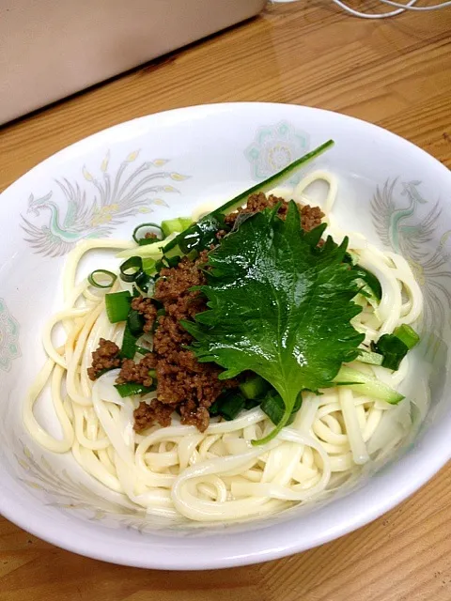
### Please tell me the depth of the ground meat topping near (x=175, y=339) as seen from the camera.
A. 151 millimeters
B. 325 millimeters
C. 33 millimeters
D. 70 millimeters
B.

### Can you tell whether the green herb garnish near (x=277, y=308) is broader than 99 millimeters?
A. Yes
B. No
B.

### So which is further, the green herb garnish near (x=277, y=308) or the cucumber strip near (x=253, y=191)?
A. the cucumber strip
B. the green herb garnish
A.

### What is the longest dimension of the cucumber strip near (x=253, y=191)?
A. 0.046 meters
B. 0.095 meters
B.

